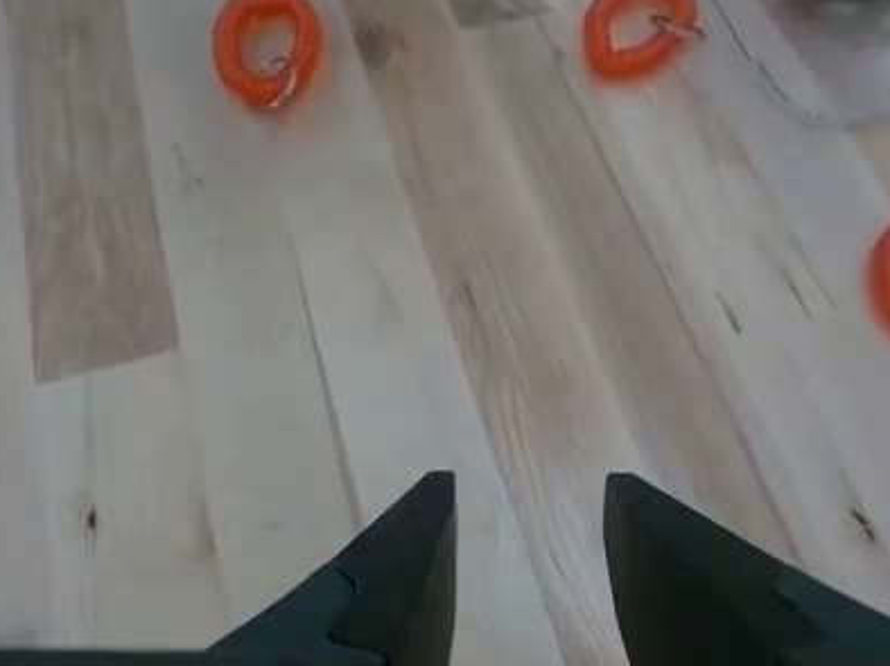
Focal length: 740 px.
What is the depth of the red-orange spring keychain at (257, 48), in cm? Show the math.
True size ≈ 4.2 cm
Opposite edges: (213, 48), (321, 48)
Size in the image = 321 − 213 = 108 px
Depth = focal length × true size ÷ size in the image = 740 × 4.2 ÷ 108 = 28.8 cm
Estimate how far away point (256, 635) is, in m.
0.06
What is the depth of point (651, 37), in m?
0.30
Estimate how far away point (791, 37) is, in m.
0.31
